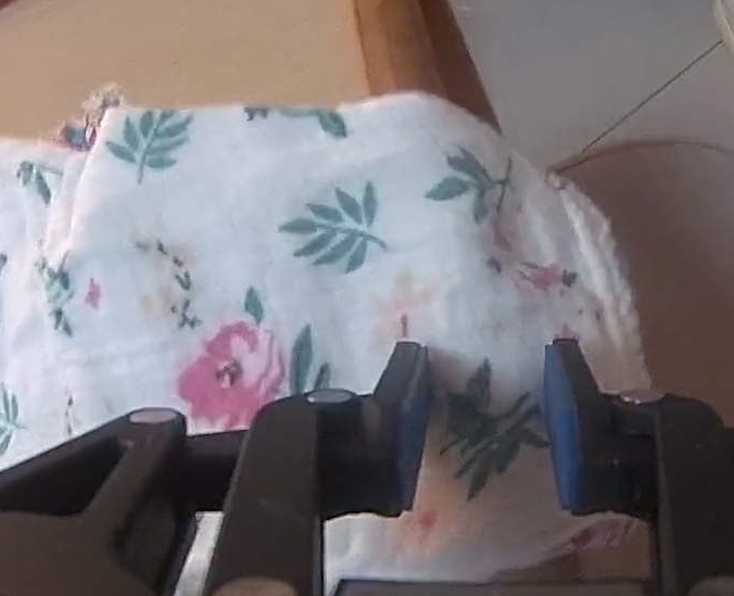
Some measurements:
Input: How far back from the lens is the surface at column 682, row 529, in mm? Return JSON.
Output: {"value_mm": 69}
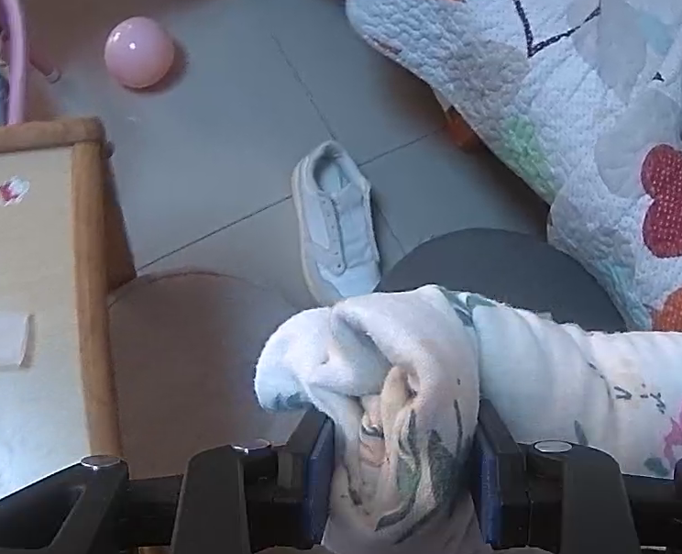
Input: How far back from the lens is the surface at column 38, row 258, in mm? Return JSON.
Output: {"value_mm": 410}
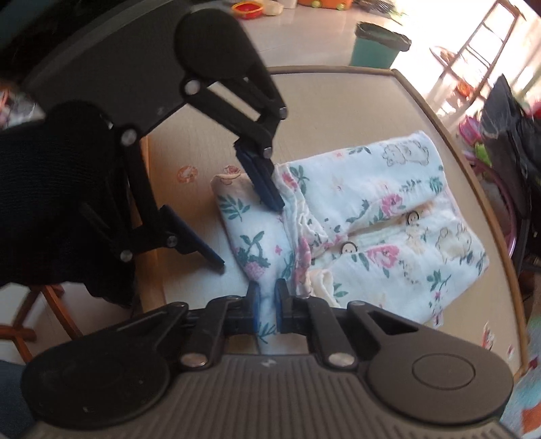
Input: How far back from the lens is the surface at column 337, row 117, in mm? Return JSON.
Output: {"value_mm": 288}
